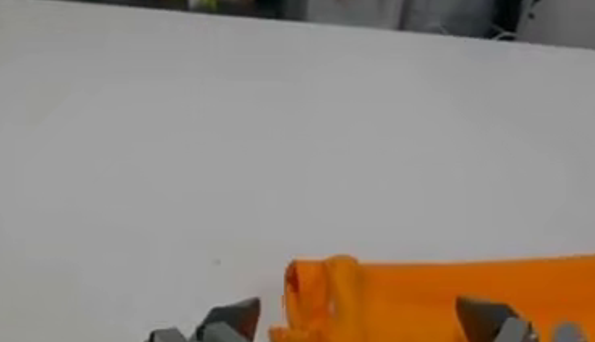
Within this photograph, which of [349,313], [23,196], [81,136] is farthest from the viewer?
[81,136]

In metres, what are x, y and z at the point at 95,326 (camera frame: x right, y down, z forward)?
(-0.092, 0.071, 0.249)

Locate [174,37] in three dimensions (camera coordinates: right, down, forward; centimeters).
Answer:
(-12.4, -13.6, 55.7)

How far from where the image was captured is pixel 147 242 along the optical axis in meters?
0.299

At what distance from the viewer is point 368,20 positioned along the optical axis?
166.2 cm

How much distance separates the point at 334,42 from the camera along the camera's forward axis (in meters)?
0.597

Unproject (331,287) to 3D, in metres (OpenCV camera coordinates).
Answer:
(0.018, 0.060, 0.269)

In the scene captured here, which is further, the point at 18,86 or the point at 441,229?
the point at 18,86

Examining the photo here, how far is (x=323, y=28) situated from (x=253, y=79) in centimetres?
17.7

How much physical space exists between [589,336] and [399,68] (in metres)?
0.350

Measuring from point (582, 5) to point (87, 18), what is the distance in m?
2.079

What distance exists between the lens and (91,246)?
0.293 metres

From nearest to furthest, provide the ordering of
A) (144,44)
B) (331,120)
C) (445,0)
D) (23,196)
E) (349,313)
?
(349,313)
(23,196)
(331,120)
(144,44)
(445,0)

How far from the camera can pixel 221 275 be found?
0.282 m

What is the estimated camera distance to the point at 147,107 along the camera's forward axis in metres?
0.428

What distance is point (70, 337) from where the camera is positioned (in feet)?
0.796

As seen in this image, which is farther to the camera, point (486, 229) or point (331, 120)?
point (331, 120)

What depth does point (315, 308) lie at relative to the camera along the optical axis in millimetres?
261

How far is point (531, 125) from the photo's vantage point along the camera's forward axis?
0.468 metres

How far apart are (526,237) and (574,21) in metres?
2.126

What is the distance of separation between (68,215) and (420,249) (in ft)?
0.673

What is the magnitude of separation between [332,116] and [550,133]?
0.198m

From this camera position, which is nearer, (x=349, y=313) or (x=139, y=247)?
(x=349, y=313)
